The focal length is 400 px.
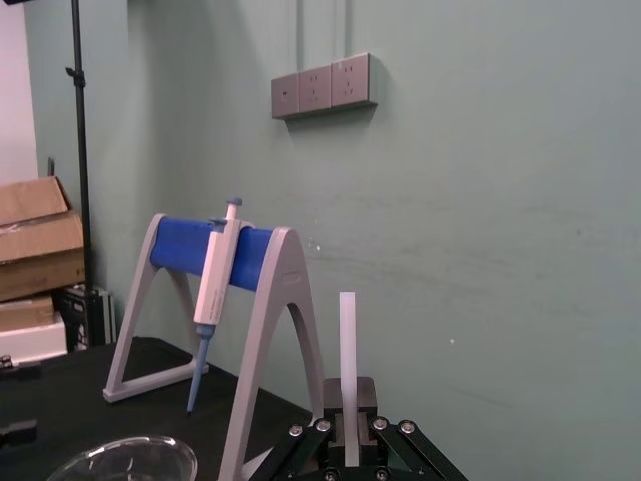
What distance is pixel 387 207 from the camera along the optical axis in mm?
771

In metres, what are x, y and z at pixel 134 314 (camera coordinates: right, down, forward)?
(-0.285, 0.101, 0.590)

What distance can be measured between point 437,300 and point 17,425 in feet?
1.989

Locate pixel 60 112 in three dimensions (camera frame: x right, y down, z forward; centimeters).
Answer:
(-140.2, -71.3, 207.6)

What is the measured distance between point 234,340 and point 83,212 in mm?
553

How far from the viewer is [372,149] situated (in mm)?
783

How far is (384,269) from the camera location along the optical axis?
2.576 feet

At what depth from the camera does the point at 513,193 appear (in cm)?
61.8

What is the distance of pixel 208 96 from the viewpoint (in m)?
1.128

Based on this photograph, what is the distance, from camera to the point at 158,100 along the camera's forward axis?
1319mm

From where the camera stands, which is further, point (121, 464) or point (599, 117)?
point (599, 117)

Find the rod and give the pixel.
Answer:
(348, 351)

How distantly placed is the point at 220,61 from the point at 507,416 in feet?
3.529

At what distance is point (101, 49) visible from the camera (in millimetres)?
1590

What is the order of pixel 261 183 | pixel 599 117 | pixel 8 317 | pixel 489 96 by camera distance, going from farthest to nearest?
pixel 8 317, pixel 261 183, pixel 489 96, pixel 599 117

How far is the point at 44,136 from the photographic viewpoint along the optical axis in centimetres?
229.0

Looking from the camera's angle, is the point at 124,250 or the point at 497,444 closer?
the point at 497,444

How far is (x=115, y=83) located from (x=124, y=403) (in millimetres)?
1394
